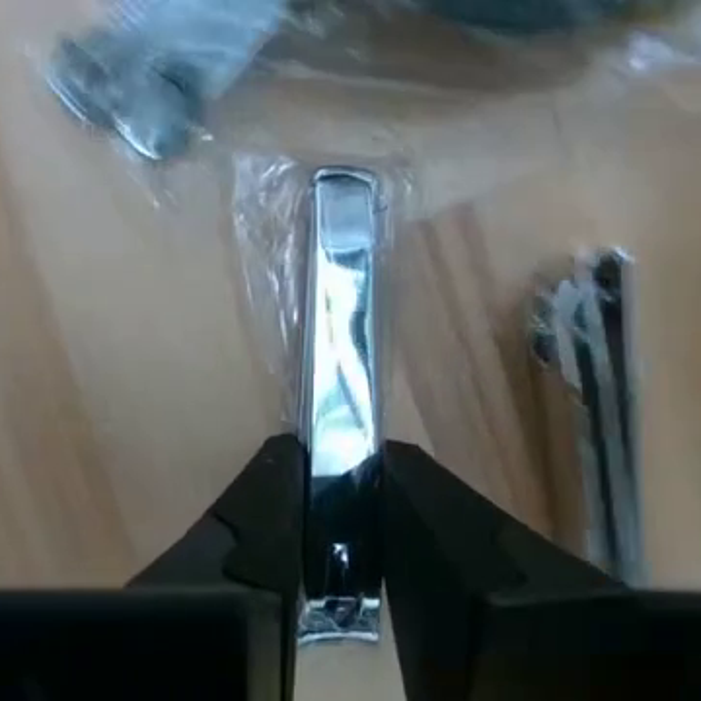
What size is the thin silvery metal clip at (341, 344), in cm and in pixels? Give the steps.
Actual size ~ 7.2 cm
Edges: (339, 638), (343, 168)
Apparent size = sqrt((343 - 339)**2 + (638 - 168)**2) = 470 px
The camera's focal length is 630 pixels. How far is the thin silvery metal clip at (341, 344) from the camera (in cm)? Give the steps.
Depth = focal length * actual size / apparent size = 630 * 7.2 / 470 = 9.7 cm
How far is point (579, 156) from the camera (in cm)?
10.4
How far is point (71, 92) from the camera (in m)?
0.09
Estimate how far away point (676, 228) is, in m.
0.11
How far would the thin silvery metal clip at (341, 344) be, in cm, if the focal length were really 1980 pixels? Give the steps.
Depth = focal length * actual size / apparent size = 1980 * 7.2 / 470 = 30.3 cm
